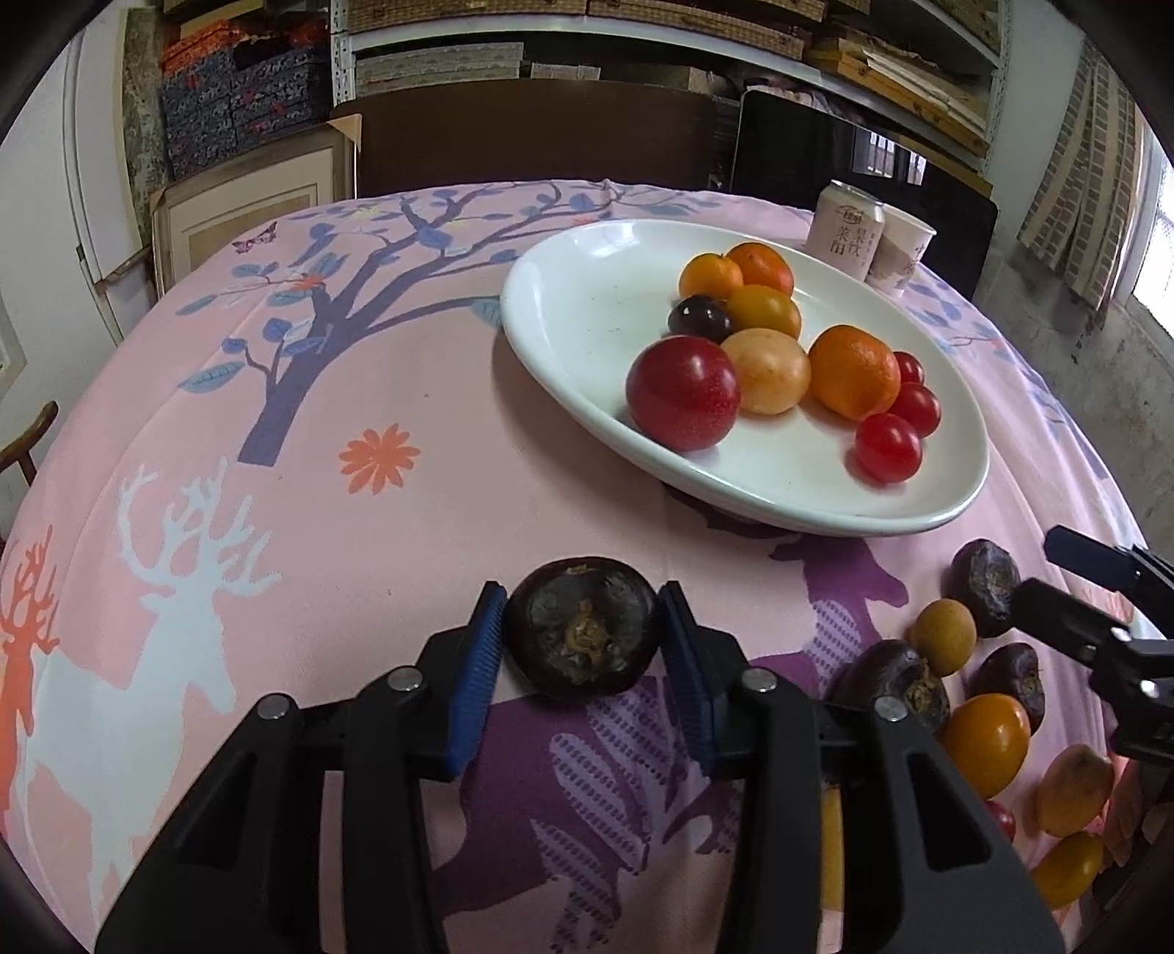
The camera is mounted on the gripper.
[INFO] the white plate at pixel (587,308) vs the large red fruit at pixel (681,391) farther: The white plate.
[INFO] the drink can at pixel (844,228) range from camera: 0.291 metres.
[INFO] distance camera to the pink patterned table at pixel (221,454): 0.156 metres.
